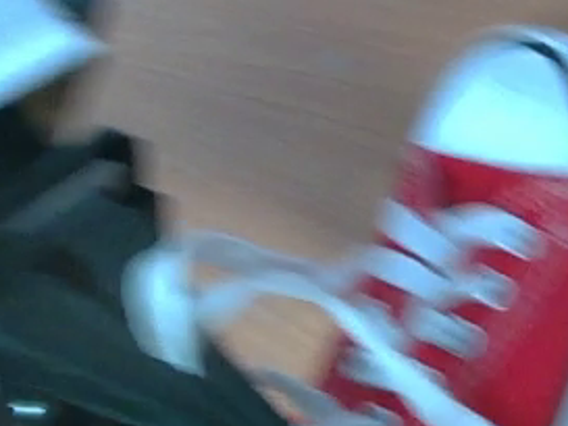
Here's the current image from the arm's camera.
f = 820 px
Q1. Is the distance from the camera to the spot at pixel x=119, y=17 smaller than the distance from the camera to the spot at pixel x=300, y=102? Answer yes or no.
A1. No

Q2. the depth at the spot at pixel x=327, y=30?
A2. 39.1 centimeters

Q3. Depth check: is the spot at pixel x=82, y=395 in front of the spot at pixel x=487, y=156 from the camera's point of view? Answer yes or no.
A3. Yes

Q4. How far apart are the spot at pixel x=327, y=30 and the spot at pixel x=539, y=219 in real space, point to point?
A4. 19.9 centimeters

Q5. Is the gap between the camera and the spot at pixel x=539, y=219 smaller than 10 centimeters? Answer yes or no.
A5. No

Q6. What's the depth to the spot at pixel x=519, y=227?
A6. 22.3 centimeters

